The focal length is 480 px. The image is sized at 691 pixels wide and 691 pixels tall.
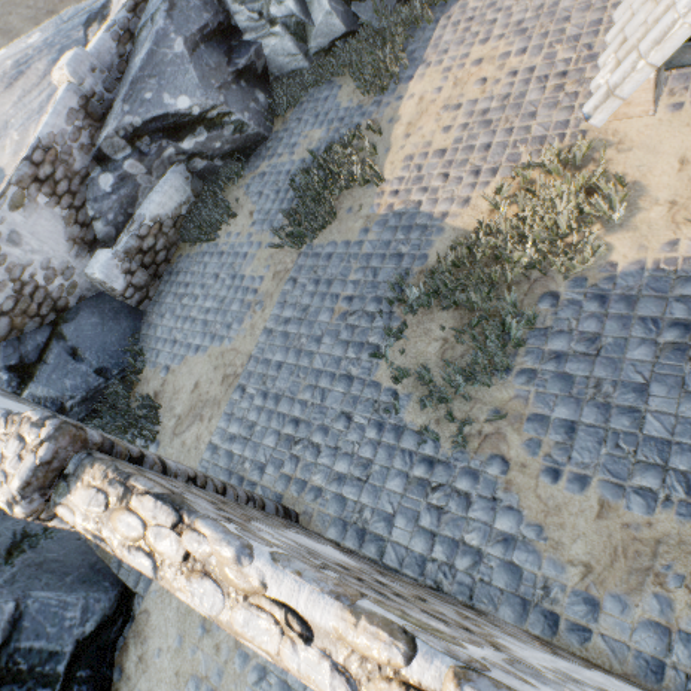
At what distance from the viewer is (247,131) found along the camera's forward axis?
33.8 feet

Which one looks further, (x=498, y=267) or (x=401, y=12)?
(x=401, y=12)

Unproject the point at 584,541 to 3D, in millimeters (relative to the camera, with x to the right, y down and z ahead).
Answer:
(2127, 1761, 4294)

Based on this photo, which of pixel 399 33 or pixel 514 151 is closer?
pixel 514 151

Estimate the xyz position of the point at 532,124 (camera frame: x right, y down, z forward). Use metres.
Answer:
(2.64, -3.12, 7.05)

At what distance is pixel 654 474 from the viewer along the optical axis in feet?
14.1

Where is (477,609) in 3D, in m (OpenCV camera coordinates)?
(1.17, 2.37, 4.23)

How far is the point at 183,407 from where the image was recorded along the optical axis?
7.72 metres

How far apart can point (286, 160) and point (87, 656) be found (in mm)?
8970

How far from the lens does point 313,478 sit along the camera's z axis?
5.91 metres

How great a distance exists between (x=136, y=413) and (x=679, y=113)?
8.83 m

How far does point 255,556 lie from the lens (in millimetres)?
2398

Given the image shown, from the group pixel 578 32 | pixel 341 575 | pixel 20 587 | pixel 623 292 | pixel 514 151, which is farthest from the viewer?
pixel 578 32

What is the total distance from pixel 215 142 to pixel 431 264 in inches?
242

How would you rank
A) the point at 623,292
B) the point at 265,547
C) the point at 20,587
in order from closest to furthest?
the point at 265,547, the point at 623,292, the point at 20,587

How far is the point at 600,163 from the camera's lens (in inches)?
238

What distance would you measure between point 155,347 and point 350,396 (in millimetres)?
4602

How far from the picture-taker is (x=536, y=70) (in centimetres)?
754

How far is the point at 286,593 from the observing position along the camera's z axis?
2213 mm

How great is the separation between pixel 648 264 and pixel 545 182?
1.83 metres

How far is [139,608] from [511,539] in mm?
4986

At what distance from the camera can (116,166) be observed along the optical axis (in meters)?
9.44

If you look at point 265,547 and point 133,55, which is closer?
point 265,547
